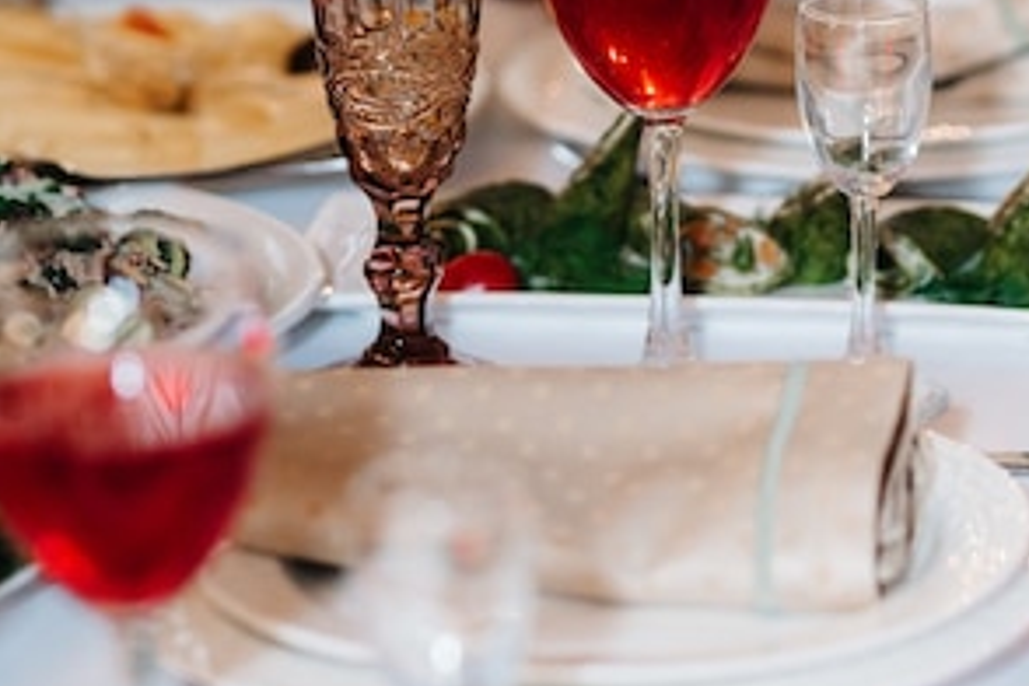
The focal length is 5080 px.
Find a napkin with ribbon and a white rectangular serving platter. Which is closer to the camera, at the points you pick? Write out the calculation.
Napkin with ribbon: at (628, 470), depth ≈ 147.2 cm
White rectangular serving platter: at (789, 313), depth ≈ 171.0 cm
Compare the depths: 147.2 < 171.0
Closer: napkin with ribbon
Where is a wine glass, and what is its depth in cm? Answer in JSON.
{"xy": [120, 491], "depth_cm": 129.4}
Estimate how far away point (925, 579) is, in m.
1.459
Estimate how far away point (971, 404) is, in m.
1.643
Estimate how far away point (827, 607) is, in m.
1.435
